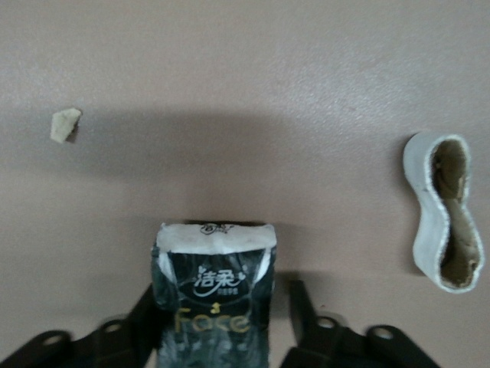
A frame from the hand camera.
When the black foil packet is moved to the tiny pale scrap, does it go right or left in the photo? left
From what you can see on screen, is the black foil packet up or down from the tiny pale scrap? down
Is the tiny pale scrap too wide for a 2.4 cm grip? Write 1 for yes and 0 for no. 0
